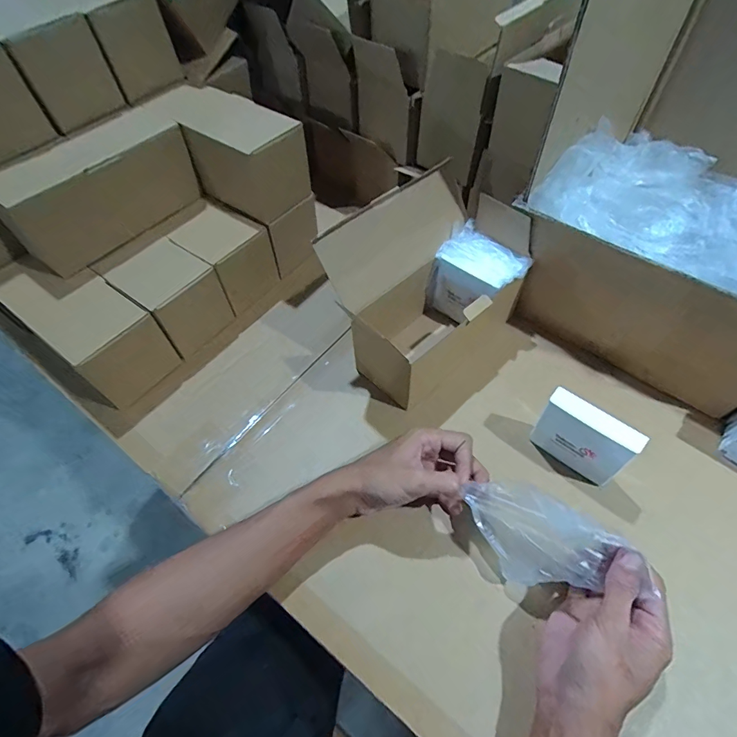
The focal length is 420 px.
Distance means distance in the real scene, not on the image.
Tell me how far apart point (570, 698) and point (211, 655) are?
1.234ft

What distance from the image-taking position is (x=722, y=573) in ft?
1.321

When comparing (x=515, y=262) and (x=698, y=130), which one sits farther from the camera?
(x=698, y=130)

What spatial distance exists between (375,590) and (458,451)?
0.154 metres

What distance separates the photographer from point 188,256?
504 mm

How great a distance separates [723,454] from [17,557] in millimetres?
1497

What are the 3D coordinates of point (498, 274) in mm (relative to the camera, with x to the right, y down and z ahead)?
(151, -109, 487)

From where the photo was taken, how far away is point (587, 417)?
0.391 meters

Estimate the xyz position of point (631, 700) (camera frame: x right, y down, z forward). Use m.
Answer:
(0.179, 0.226, 0.284)

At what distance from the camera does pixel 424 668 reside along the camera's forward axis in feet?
1.190

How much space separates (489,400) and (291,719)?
15.54 inches

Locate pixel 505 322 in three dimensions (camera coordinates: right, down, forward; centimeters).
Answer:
(18.4, -6.2, 56.0)

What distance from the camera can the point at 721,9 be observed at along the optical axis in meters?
0.474

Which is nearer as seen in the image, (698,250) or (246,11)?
(698,250)

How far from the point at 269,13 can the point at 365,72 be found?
0.592 ft

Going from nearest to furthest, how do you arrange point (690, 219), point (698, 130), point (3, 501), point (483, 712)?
point (483, 712), point (690, 219), point (698, 130), point (3, 501)

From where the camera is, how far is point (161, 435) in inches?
18.77

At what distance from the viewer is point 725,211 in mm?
515

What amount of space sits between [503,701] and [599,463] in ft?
0.726

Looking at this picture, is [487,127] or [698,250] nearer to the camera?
[698,250]

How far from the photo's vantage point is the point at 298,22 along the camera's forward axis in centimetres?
57.8

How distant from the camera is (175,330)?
50.6 centimetres

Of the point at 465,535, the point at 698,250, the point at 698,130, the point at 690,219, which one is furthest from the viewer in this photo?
the point at 698,130
